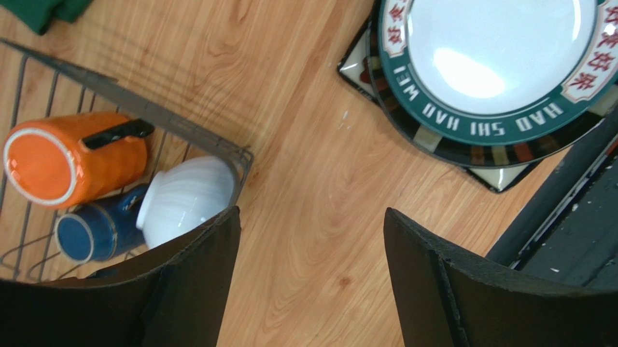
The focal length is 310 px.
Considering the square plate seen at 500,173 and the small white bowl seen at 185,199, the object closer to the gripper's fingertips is the small white bowl.
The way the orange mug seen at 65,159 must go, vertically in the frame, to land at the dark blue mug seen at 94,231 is down.
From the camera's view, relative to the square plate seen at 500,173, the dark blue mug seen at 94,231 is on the left.
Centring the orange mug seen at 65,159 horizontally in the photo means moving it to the right.
